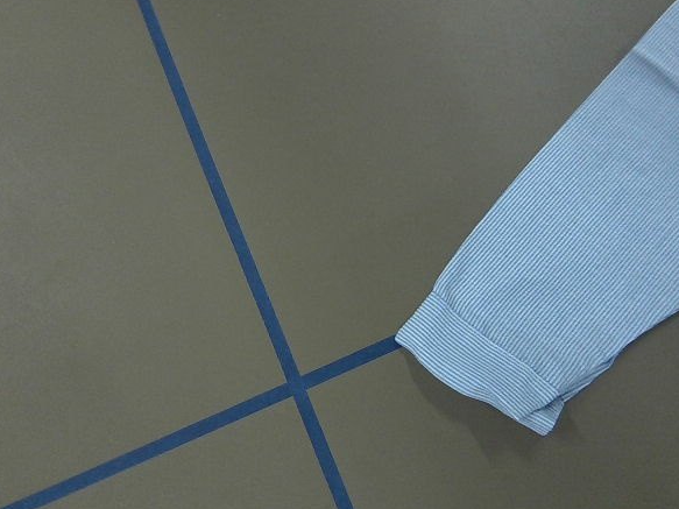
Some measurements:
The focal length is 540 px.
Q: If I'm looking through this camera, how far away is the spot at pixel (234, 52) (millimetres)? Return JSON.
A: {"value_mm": 434}
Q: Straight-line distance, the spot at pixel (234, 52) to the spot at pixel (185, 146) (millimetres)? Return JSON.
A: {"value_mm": 86}
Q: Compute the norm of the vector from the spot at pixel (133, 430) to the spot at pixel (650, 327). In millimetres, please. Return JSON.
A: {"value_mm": 363}
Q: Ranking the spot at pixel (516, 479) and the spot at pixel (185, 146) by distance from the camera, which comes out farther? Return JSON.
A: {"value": "spot at pixel (185, 146)"}
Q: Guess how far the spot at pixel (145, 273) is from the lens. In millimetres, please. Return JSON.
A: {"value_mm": 403}
